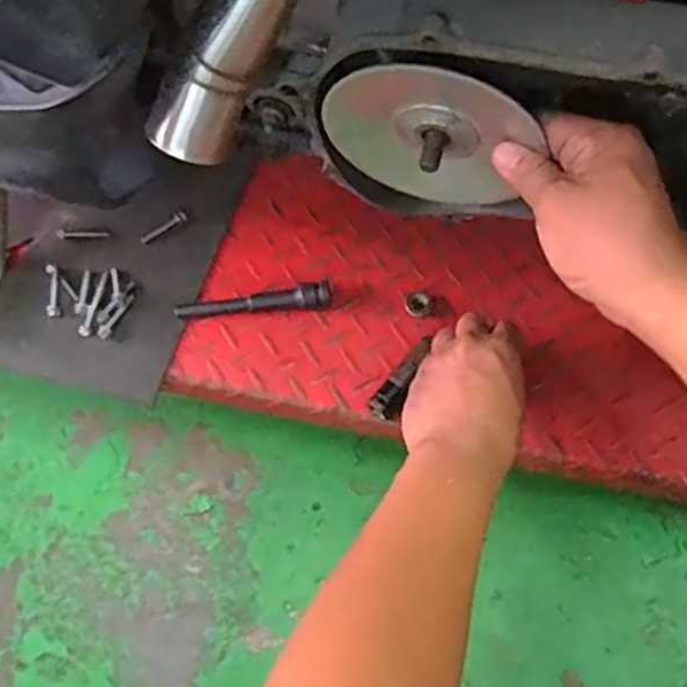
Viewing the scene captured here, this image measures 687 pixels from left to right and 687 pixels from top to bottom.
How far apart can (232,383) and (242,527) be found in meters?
0.171

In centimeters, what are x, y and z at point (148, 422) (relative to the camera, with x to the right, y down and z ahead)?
(-18.8, 7.4, 74.7)

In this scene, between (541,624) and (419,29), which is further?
(541,624)

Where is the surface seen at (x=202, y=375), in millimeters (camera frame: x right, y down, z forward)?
(-111, 23, 602)

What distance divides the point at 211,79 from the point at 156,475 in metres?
0.447

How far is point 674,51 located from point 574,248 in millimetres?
106

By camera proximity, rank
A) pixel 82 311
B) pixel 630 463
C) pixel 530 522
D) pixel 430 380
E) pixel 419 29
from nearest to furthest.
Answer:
pixel 419 29 < pixel 430 380 < pixel 630 463 < pixel 82 311 < pixel 530 522

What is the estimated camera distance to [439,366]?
493mm

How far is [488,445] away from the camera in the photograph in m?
0.453

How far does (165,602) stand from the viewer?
0.682 metres

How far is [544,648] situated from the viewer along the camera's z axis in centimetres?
64.3

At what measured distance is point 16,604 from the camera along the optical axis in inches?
27.07

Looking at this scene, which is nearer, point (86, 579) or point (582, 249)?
point (582, 249)

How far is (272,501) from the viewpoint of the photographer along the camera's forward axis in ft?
2.322

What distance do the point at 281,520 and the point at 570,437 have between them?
0.934 ft

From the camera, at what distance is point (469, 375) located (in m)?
0.471

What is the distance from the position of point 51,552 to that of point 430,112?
53.4cm

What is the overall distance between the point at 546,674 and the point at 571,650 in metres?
0.030

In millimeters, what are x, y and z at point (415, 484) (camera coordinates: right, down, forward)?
(42, 78, 414)

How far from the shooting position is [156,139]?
1.318 ft

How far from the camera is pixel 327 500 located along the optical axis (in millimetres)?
702

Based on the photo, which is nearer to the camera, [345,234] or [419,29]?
[419,29]

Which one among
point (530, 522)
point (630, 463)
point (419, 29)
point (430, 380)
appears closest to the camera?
point (419, 29)
